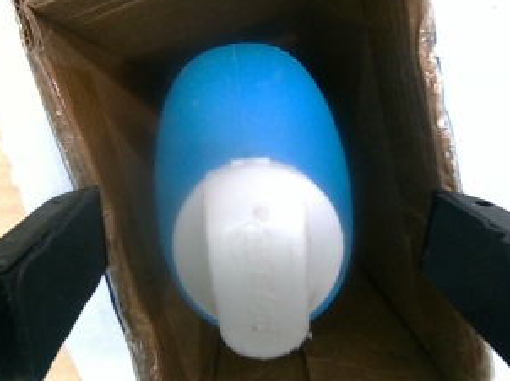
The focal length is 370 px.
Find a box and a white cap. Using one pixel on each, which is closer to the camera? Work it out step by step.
Box: at (115, 31), depth ≈ 12.5 cm
White cap: at (257, 241), depth ≈ 6.3 cm
Compare the depths: 6.3 < 12.5
Closer to the camera: white cap
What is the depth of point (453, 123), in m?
0.25
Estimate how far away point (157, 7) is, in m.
0.11
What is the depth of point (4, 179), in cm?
29.0
